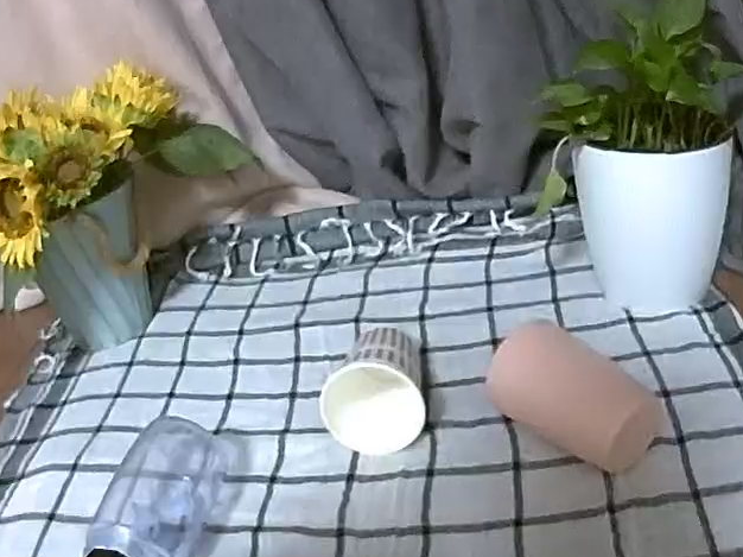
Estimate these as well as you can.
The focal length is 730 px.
In real life, the pink cup at (551,383) is about 119 mm long.
The span of the white plant pot from edge to edge is 119 mm.
In reality, the pink cup at (551,383) is 65 mm wide.
Between the white plant pot and the pink cup at (551,383), the object deeper in the scene is the white plant pot.
The 3D distance between the white plant pot at (649,211) and the pink cup at (551,383) comes to 185 mm.
